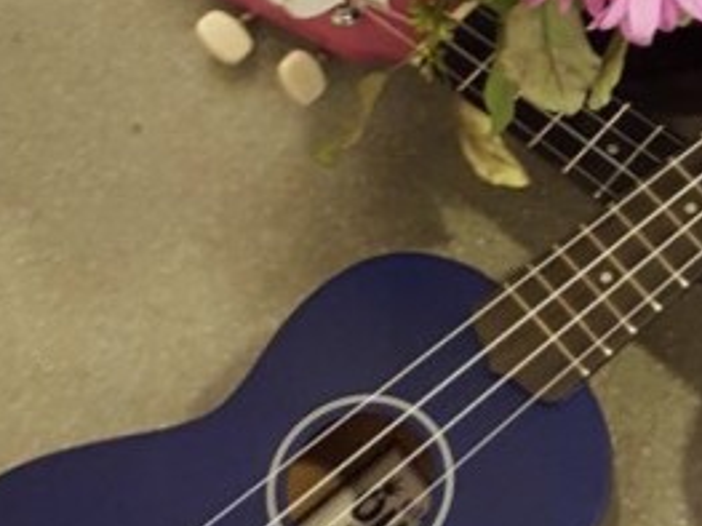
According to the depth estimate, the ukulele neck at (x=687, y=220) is 79.4 cm from the camera.
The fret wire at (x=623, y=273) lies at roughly 79.0 cm from the camera.
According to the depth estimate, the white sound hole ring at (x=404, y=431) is 78.2 cm from the camera.
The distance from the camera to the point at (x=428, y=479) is 78.8 cm.
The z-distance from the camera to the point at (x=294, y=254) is 87.0 cm.
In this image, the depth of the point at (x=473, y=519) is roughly 76.8 cm.
